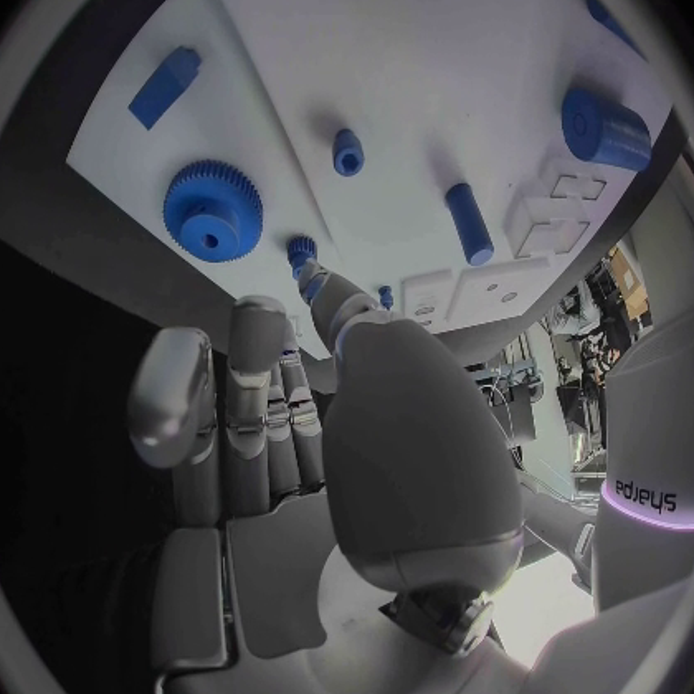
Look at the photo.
pixel column 387, row 275 vs the blue gear at column 212, row 212 depth delta ... 11 centimetres
line length pixel column 387, row 275 to the blue gear at column 212, row 212 ... 16 centimetres
depth reading for pixel column 473, row 179 ... 10 centimetres
